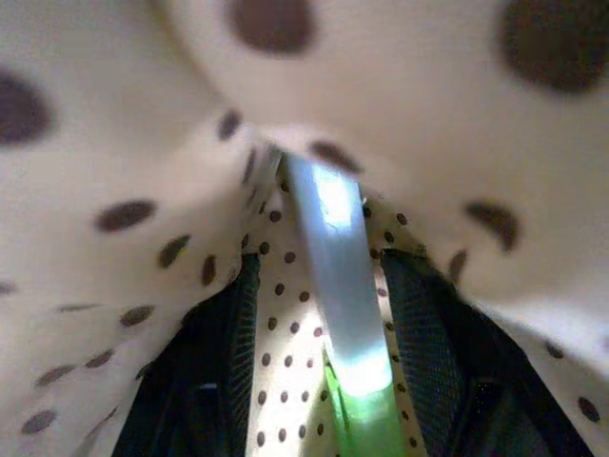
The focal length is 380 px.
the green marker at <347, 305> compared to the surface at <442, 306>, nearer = surface at <442, 306>
